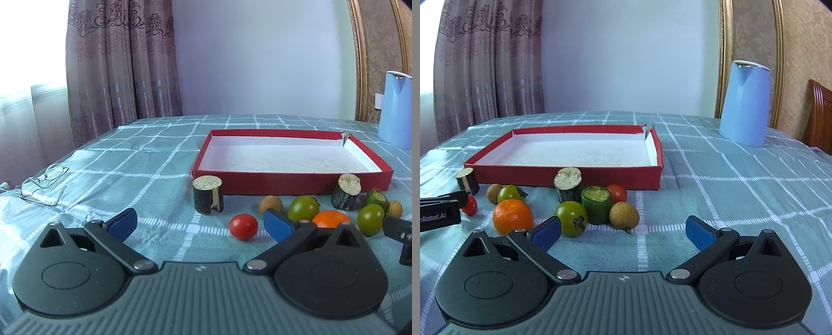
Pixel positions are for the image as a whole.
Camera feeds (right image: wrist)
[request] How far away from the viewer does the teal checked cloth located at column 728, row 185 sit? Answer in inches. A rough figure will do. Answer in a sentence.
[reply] Measured from the camera, the teal checked cloth located at column 728, row 185 is 10 in away.
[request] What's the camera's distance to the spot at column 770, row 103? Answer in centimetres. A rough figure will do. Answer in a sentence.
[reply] Along the camera's viewing axis, the spot at column 770, row 103 is 80 cm out.
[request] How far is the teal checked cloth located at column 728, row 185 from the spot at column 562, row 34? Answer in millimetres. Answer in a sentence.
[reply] The teal checked cloth located at column 728, row 185 and the spot at column 562, row 34 are 1403 mm apart.
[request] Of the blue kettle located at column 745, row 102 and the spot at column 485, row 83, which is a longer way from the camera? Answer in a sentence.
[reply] Of the blue kettle located at column 745, row 102 and the spot at column 485, row 83, the camera is farther from the spot at column 485, row 83.
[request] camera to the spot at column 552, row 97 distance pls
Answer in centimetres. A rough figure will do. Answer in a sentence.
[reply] Looking through the camera, the spot at column 552, row 97 is about 131 cm away.
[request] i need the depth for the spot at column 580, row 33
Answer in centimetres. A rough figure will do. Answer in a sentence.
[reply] In camera coordinates, the spot at column 580, row 33 has a depth of 103 cm.
